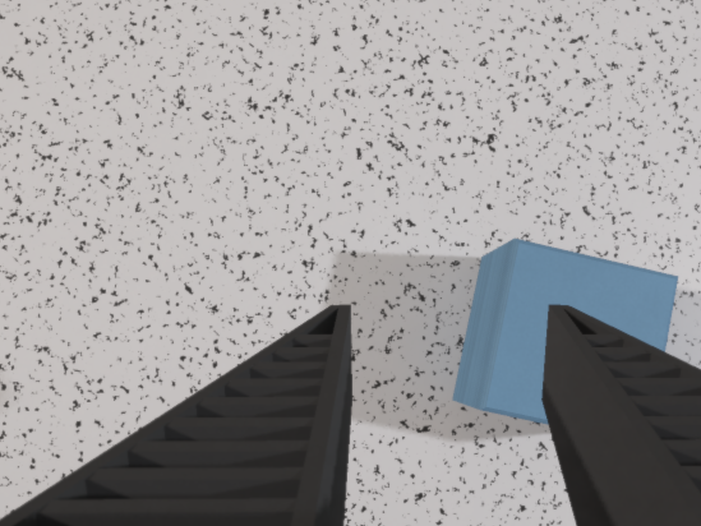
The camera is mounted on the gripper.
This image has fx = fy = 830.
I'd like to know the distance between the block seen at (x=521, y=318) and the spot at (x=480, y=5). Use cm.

11.0 cm

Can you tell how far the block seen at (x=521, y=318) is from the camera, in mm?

205 mm

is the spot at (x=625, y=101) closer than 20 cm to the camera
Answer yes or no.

no

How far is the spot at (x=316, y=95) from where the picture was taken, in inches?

10.0 in

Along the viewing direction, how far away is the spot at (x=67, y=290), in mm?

245 mm

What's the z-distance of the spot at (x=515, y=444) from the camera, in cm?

24.5 cm

